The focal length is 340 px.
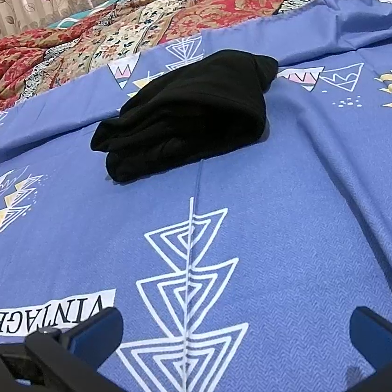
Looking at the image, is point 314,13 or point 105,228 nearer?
point 105,228

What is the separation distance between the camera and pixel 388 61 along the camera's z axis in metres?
0.418

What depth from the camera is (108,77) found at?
667mm

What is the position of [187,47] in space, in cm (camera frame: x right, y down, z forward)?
(-2.1, -27.6, 60.7)

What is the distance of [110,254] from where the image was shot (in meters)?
0.318

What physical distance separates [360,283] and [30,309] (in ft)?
0.964

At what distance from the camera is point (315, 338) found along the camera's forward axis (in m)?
0.183

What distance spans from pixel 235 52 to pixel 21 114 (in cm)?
58.7

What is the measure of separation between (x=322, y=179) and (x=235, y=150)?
0.377ft

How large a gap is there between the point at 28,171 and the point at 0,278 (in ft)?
0.882

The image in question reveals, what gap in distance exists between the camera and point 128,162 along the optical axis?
0.405 metres

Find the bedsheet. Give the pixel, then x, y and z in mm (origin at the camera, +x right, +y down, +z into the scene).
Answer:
(335, 207), at (106, 8, 251)

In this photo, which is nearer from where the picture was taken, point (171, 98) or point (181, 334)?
point (181, 334)

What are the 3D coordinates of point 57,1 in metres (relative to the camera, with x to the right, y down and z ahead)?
(-0.598, -0.823, 1.220)

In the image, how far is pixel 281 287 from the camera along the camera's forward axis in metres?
0.218

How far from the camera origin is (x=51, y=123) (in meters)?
0.667

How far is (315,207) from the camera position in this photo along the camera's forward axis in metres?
0.260
